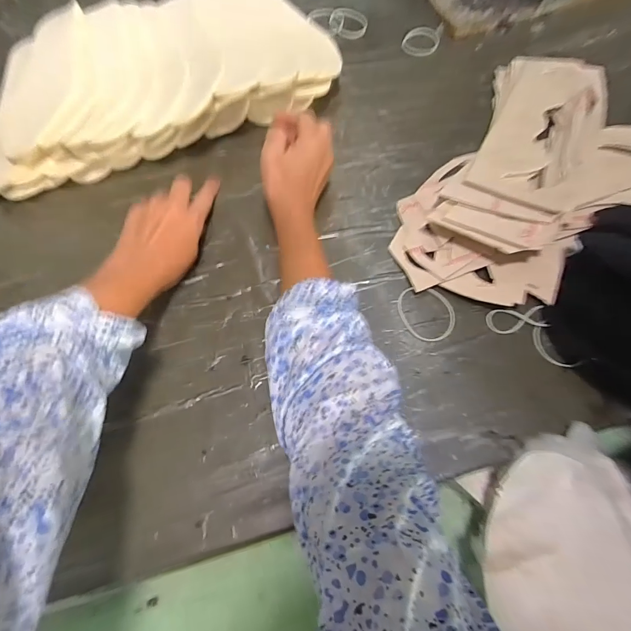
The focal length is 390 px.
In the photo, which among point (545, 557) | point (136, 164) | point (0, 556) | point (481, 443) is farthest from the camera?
point (136, 164)

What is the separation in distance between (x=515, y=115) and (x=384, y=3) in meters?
0.308

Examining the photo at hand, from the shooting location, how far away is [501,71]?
19.76 inches

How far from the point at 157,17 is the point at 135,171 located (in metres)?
0.209

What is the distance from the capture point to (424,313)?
0.377 m

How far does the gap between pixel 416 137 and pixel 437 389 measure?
0.305 meters

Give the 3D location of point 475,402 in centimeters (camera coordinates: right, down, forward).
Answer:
(13.6, 7.4, 33.6)

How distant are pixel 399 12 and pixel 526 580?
2.272 feet

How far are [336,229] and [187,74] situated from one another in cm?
24.4

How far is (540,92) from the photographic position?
45.2cm

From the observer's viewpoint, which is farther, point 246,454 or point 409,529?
point 246,454

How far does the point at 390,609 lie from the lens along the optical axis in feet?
0.602

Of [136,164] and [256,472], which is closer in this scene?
[256,472]

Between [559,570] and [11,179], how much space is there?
0.614 metres

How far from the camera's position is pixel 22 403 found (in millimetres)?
216

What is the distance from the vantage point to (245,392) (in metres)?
0.351

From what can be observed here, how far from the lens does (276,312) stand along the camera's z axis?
0.324m

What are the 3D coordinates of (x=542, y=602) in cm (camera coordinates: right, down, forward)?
(15.6, 19.7, 27.1)

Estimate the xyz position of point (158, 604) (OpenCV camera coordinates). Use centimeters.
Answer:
(-13.2, 24.3, 33.2)

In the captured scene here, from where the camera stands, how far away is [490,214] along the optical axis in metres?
0.377

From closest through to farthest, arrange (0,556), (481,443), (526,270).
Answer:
1. (0,556)
2. (481,443)
3. (526,270)

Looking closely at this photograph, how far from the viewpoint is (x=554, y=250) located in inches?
14.96
